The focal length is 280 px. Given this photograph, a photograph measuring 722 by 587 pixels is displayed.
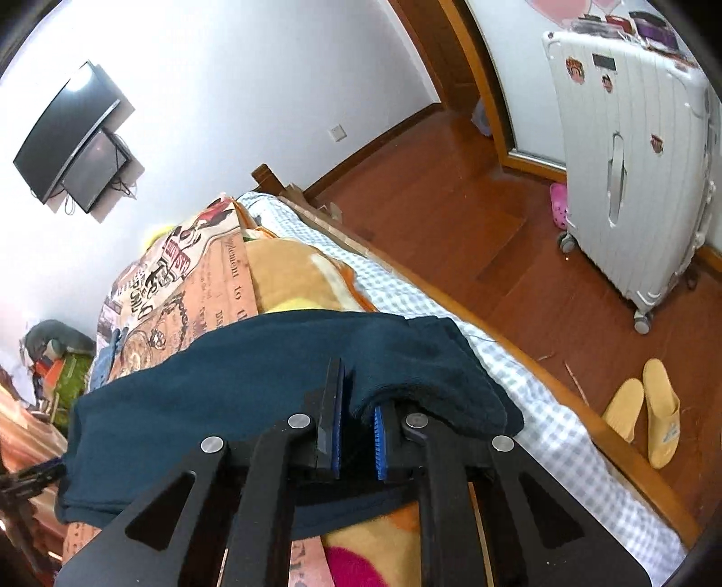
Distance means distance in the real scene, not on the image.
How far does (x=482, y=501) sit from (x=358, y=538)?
95 mm

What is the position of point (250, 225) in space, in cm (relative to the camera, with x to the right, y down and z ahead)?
(-23.9, -16.4, 57.6)

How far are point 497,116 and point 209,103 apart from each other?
135.6 centimetres

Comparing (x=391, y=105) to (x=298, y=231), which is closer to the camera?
(x=298, y=231)

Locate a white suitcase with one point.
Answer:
[632, 180]

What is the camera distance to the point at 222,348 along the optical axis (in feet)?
0.65

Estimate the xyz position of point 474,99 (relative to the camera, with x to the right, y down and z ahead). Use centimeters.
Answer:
(76.1, -128.7, 134.1)

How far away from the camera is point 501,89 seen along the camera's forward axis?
720 mm

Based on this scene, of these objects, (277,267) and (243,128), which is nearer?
(277,267)

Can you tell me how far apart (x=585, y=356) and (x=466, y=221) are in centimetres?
64.8

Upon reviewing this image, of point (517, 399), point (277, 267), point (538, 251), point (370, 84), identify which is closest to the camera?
point (517, 399)

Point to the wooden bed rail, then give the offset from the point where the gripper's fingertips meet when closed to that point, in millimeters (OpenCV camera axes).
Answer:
(519,356), offset (167, 24, 120)

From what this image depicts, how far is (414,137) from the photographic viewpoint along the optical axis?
1.60 m

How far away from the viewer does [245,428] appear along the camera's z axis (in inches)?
5.88

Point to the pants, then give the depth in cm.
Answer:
(235, 375), 17.6 cm

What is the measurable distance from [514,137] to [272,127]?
123.0 centimetres

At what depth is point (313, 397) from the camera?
0.09 metres

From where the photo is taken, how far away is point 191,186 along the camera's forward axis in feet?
4.00

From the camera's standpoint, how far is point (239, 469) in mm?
59

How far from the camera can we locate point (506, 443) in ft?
0.20
